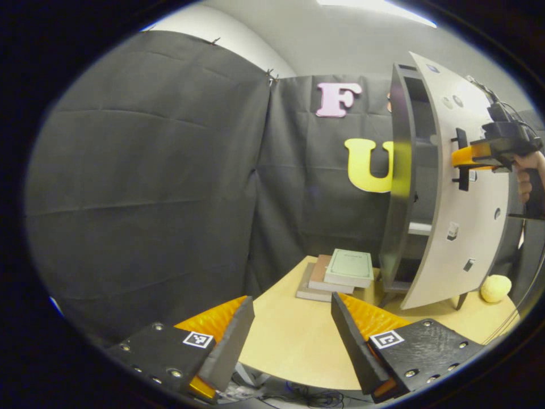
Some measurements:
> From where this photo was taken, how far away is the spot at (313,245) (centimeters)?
95.2
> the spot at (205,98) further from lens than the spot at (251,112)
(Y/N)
N
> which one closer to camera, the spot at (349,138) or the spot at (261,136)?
spot at (349,138)
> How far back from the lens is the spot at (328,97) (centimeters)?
83.1
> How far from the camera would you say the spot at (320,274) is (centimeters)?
61.5
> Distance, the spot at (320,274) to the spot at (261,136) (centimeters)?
85.5
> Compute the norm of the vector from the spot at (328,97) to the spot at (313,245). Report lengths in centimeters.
96.2
